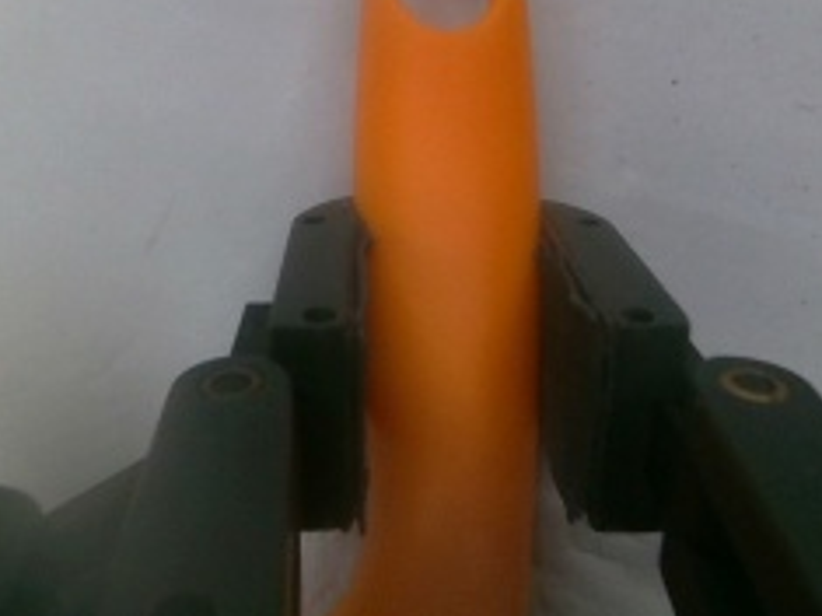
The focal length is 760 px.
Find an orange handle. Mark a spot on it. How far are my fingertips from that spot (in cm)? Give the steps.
Where the fingertips would meet: pixel (436, 264), depth ≈ 11.2 cm
Orange handle: pixel (445, 134), depth ≈ 8.3 cm
Forward = object depth - fingertip depth = 8.3 - 11.2 = -2.9 cm
Right of the fingertips ≈ -0.1 cm
Down from the fingertips ≈ -1.6 cm
Distance = √(forward² + right² + down²) = √((-2.9)² + (-0.1)² + (-1.6)²) = 3.3 cm
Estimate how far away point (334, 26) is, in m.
0.124
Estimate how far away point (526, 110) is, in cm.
8.7
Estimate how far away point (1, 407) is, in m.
0.106
